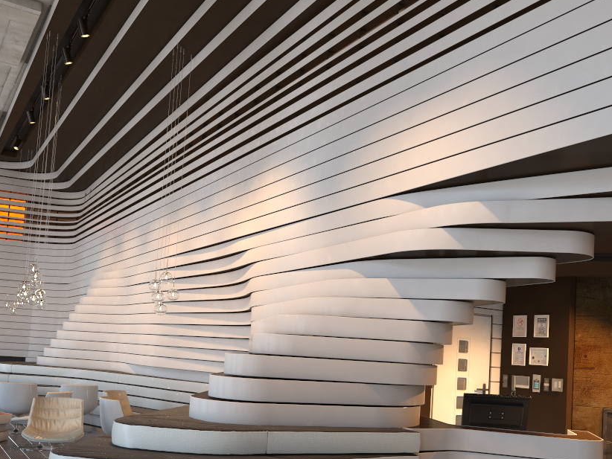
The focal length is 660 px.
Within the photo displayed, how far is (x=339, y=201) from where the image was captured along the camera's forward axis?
6.46 metres

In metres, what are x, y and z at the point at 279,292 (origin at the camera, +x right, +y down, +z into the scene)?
(-0.28, 0.68, 7.03)

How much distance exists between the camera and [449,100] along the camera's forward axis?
530cm

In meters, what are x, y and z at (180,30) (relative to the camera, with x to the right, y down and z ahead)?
(-1.70, -2.67, 9.30)

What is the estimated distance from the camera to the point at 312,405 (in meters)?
4.95

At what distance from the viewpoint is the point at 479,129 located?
4941 millimetres

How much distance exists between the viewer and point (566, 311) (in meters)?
7.38

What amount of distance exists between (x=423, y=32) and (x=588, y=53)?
5.84ft

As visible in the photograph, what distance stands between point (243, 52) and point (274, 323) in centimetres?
441

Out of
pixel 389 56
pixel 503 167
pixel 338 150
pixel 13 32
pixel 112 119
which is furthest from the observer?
pixel 112 119

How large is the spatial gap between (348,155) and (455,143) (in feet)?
4.90

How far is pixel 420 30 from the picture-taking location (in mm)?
5772

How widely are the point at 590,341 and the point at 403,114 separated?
3.58m

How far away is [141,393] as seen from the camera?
10.9 metres

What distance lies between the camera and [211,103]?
33.1 ft

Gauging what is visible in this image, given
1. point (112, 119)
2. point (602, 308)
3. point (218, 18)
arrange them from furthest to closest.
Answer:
point (112, 119) → point (218, 18) → point (602, 308)

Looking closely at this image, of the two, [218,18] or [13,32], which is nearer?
[218,18]

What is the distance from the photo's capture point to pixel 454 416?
7.58 m

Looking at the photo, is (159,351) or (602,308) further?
(159,351)

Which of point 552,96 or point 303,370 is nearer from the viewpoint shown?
point 552,96

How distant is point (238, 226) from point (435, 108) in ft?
12.0

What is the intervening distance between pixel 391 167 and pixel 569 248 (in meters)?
1.66

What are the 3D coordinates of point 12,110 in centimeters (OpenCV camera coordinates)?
(-589, -236, 1359)
